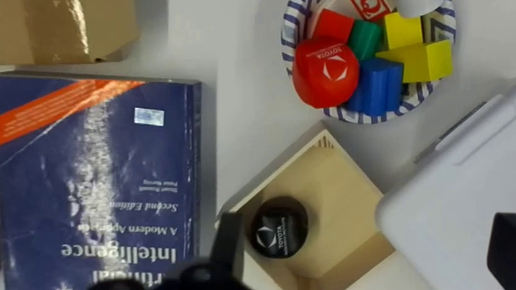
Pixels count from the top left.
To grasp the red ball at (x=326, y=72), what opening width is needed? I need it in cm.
About 5.4 cm
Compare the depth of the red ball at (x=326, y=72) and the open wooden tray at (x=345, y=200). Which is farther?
The open wooden tray
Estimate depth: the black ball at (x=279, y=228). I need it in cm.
About 41.3 cm
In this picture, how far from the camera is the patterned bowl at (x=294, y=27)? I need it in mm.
About 400 mm
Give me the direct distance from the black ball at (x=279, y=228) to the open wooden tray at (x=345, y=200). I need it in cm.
About 8.7 cm
